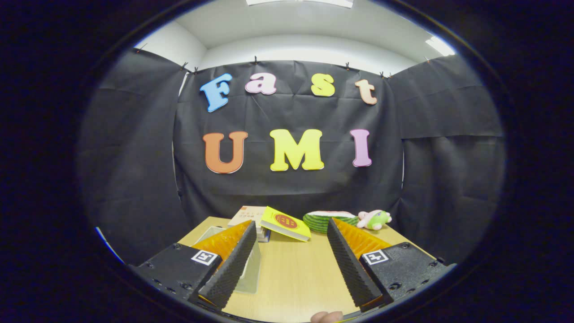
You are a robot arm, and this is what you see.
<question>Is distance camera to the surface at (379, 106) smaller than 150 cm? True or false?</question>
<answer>true</answer>
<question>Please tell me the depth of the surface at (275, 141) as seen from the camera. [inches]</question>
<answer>35.7 in</answer>
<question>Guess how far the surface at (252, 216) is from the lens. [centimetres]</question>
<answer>67.6 cm</answer>
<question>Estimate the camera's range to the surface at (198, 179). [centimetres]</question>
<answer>86.8 cm</answer>
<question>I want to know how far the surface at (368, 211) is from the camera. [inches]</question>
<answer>35.6 in</answer>
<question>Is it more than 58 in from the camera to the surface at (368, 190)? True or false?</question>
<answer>false</answer>
